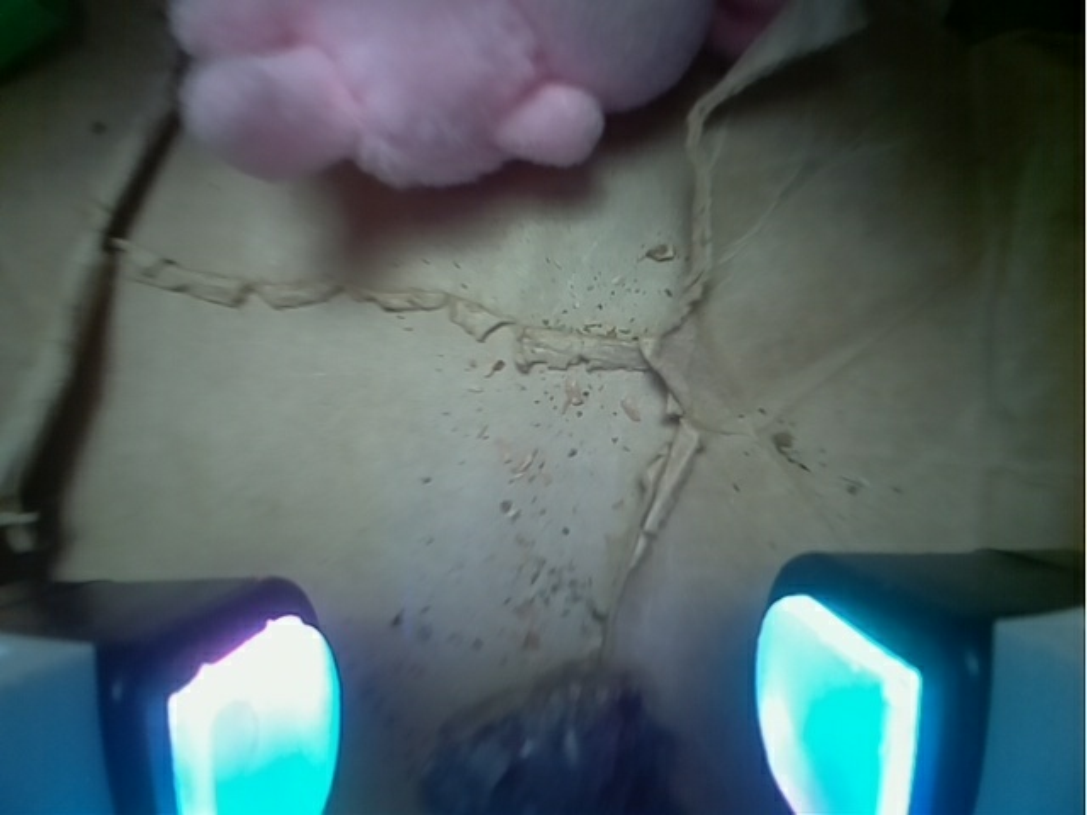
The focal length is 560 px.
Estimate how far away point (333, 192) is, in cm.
10.4
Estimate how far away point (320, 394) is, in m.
0.098
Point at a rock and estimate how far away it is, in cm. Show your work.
Pixel: (551, 764)
Edges: (439, 737), (670, 737)
Span in the image = 670 - 439 = 231 px
Actual span ≈ 3.7 cm
Distance from the camera = focal length × actual span / span in the image = 560 × 3.7 / 231 = 9.0 cm
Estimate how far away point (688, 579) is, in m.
0.093
